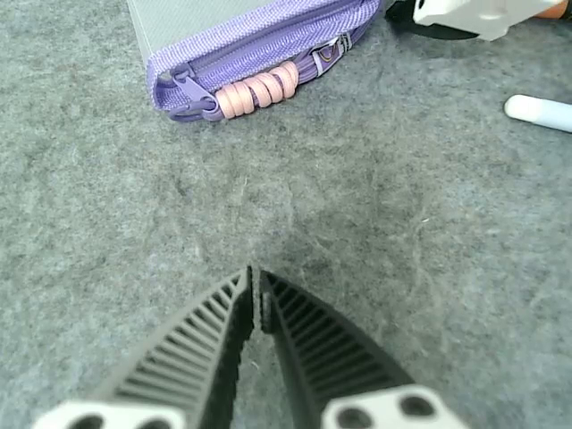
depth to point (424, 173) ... 18.8 cm
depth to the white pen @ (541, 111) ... 19.6 cm
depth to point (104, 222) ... 17.6 cm
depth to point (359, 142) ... 19.4 cm
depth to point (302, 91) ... 20.6 cm
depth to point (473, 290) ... 16.7 cm
